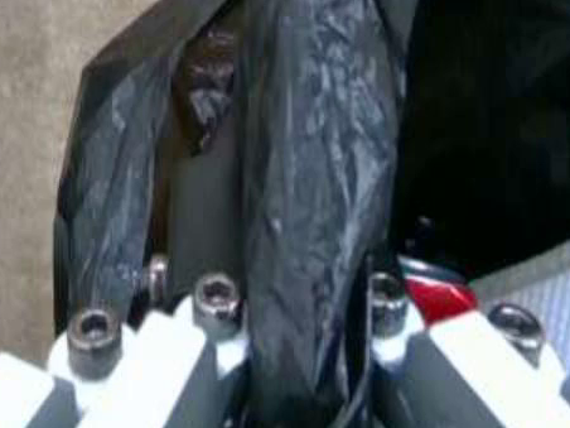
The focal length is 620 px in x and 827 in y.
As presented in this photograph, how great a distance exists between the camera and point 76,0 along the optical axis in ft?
2.612

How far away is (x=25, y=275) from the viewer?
62.5 cm

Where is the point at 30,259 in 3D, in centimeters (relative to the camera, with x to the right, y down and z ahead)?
(-27.1, 3.6, 63.4)

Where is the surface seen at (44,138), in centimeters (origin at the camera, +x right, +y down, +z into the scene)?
(-28.3, -6.7, 69.5)

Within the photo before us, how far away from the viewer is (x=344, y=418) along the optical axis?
0.095 m

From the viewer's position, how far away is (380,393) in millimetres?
100

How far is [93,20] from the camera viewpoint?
0.796m

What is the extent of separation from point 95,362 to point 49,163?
648mm

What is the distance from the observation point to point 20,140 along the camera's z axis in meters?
0.679

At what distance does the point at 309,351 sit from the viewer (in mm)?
94

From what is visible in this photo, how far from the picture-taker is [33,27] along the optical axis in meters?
0.747

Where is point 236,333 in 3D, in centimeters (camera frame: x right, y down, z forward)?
(-0.8, 1.4, 9.8)

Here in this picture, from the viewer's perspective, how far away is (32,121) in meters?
0.696
